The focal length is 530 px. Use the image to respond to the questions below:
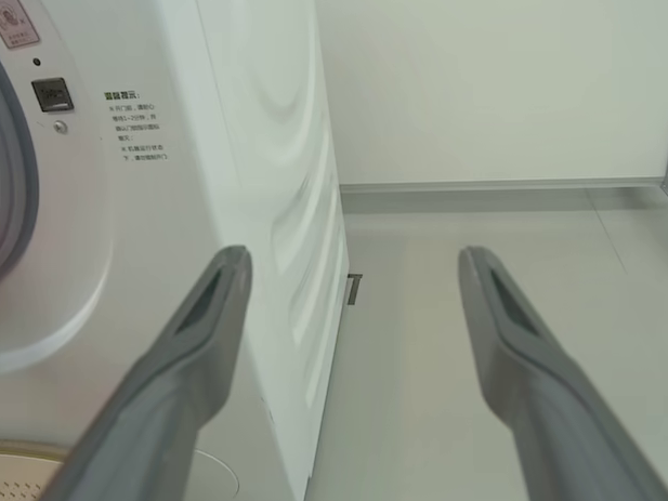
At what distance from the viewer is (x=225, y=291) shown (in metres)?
0.094

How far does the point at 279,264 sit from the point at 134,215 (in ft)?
0.547

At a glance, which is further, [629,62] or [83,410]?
[629,62]

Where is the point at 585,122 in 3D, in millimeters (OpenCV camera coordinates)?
(426, -220, 904)

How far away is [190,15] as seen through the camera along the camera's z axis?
326 millimetres

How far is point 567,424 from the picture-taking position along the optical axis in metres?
0.072

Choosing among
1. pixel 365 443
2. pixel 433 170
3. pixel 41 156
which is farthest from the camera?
pixel 433 170

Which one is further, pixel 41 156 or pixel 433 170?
pixel 433 170

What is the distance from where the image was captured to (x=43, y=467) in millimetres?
509

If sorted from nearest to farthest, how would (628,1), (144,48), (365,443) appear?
(144,48), (365,443), (628,1)

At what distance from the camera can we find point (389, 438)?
65.1cm

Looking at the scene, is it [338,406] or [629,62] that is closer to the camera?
[338,406]

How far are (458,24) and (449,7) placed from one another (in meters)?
0.030

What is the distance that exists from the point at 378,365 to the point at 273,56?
45.1cm

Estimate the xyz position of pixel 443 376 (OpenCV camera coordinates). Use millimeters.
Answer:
(148, 170, 727)

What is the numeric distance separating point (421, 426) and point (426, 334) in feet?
0.564

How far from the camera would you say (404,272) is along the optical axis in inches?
37.37

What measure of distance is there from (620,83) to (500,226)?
1.047 feet

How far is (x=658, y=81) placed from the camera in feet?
2.794

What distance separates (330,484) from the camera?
1.994ft

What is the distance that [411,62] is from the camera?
0.886 meters

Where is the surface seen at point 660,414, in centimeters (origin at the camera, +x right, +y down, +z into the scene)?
(38.9, 19.6, 62.5)

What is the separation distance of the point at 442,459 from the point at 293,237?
1.029 feet
